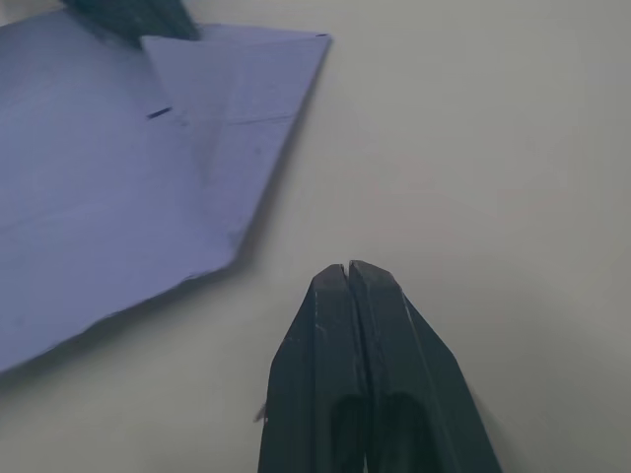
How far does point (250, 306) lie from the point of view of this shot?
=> Roughly 100mm.
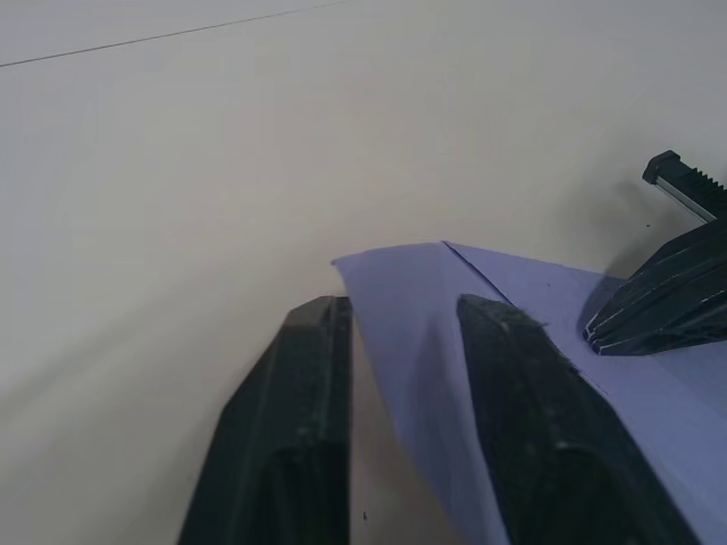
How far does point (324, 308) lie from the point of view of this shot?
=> Roughly 82mm.
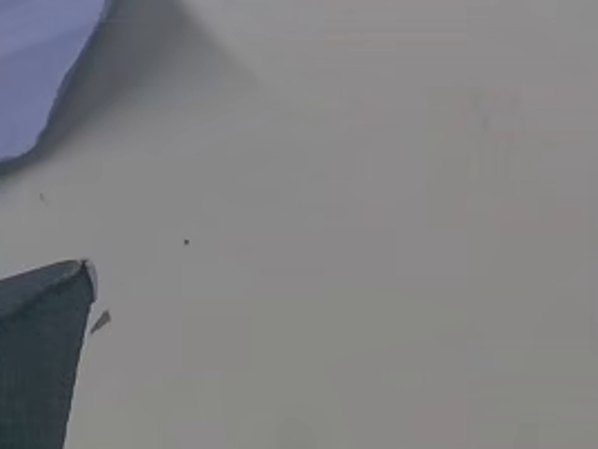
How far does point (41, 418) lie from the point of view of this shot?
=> Roughly 87mm.
